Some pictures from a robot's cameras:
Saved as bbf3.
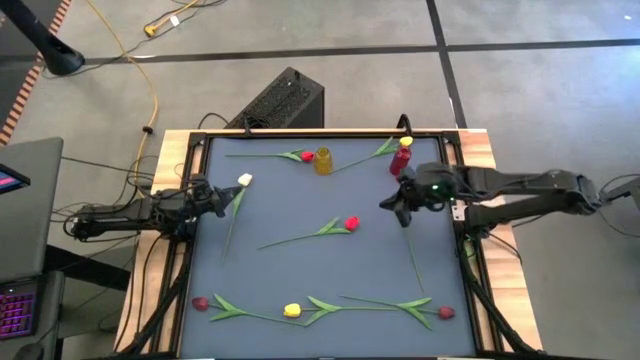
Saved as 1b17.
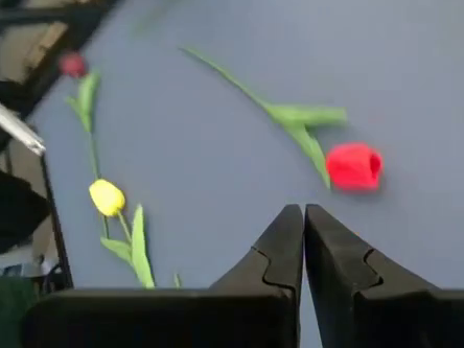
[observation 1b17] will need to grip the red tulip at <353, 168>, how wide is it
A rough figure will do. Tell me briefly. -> 43 millimetres wide.
